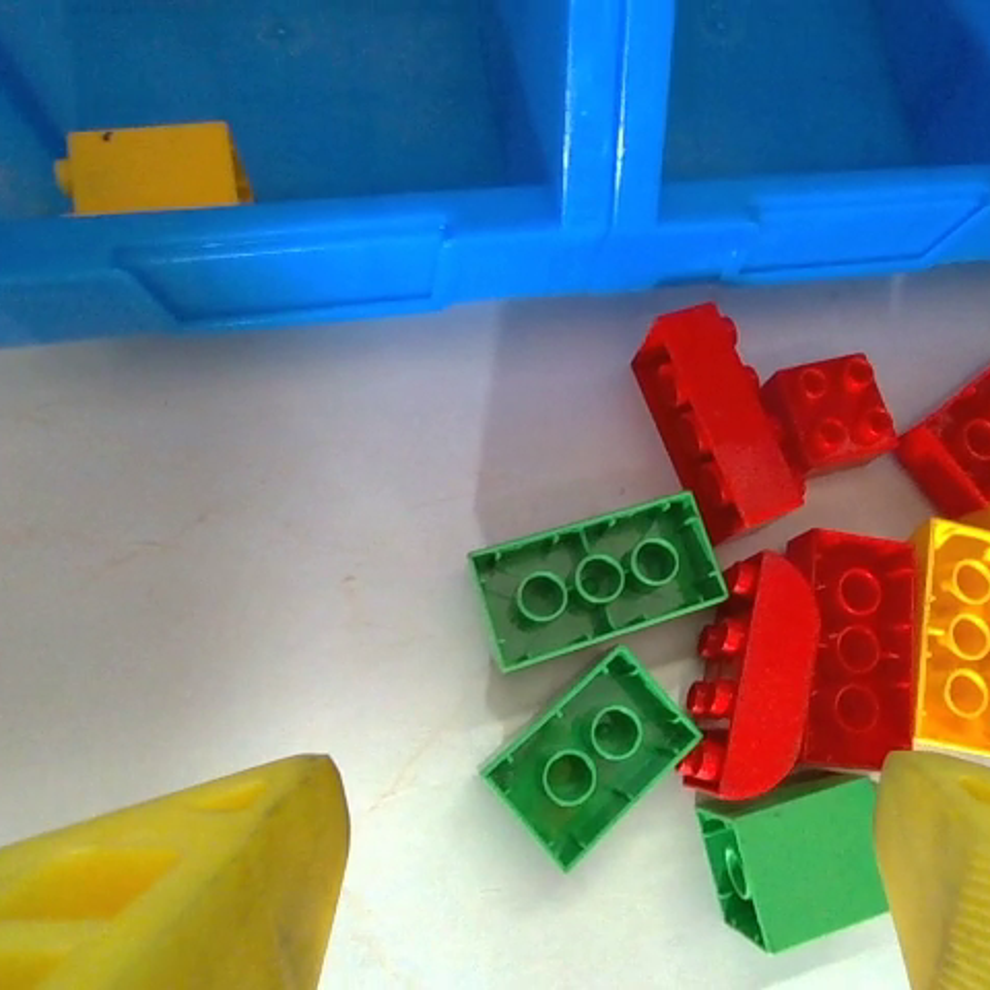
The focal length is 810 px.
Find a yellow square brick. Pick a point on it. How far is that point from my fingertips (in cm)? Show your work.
Where the fingertips would meet: at (610, 795), depth ≈ 9.4 cm
Yellow square brick: at (180, 166), depth ≈ 20.7 cm
Ahead = object depth - fingertip depth = 20.7 - 9.4 = 11.3 cm
Right of the fingertips ≈ -10.9 cm
Down from the fingertips ≈ -11.9 cm
Straight-line distance = √(ahead² + right² + down²) = √(11.3² + (-10.9)² + (-11.9)²) = 19.7 cm
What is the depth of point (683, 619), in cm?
23.6
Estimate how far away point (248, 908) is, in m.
0.07
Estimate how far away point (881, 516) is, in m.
0.26
